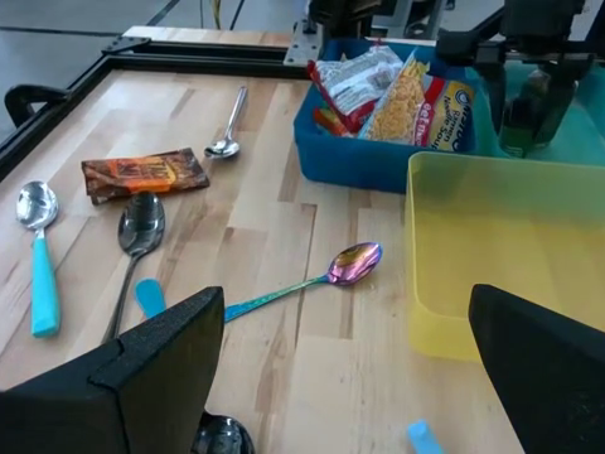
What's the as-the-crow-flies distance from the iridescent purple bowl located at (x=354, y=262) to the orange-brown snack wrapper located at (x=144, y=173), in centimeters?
roughly 25 centimeters
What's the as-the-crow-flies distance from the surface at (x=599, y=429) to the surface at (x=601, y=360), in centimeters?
roughly 1 centimeter
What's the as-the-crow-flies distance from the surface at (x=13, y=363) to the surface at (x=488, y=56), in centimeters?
roughly 50 centimeters
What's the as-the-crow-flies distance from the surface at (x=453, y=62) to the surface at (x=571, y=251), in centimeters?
roughly 24 centimeters
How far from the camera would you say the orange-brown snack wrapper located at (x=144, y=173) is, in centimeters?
roughly 45 centimeters
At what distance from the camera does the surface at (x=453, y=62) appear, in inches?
roughly 18 inches
